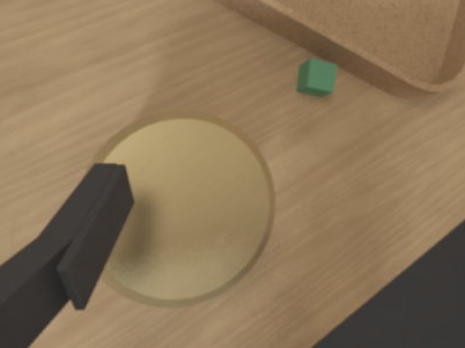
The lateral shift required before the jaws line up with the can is 4.8 cm to the left.
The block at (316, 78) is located 17.1 cm from the end effector's fingertips.
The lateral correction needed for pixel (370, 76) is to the right.
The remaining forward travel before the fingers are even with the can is 2.3 cm.
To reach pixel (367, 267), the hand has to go right.
